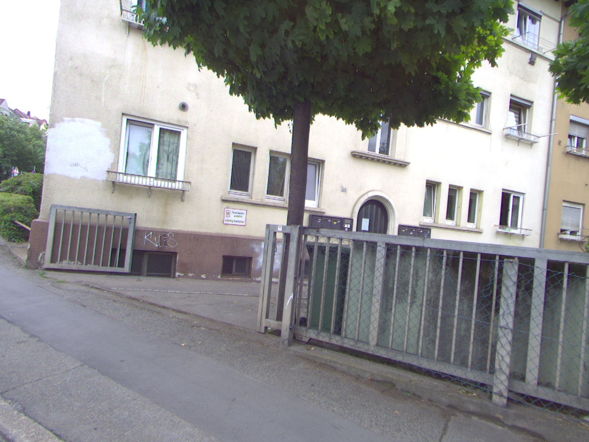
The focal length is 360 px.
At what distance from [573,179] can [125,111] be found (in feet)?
46.3

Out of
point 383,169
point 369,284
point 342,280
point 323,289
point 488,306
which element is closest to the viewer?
point 488,306

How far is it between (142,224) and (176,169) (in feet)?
4.22

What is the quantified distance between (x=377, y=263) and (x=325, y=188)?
5503 millimetres

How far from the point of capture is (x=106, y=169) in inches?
284

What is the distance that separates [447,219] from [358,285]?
7.82 metres

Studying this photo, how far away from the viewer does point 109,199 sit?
723cm

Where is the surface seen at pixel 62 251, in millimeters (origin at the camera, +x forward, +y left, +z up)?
(6877, 4194, -542)

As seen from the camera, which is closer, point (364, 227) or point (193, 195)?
point (193, 195)

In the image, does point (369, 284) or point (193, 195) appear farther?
point (193, 195)

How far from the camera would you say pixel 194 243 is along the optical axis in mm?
7716

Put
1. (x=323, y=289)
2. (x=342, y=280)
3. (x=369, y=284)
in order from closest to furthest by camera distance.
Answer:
(x=369, y=284) → (x=342, y=280) → (x=323, y=289)

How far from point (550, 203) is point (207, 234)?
37.8ft

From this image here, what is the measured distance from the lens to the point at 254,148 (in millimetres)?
8318

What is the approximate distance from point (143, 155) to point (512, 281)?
23.3ft

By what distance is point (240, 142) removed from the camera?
8134mm

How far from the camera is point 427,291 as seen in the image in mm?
3165

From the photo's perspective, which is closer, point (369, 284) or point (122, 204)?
point (369, 284)

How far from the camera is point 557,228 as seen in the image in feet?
39.7

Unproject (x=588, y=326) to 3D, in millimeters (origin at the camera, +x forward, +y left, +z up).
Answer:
(2524, -2165, -748)

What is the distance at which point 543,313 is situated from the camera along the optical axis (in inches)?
105

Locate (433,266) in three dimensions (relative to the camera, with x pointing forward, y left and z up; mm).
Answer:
(3231, -1275, -402)

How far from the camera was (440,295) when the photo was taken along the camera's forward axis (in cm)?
320
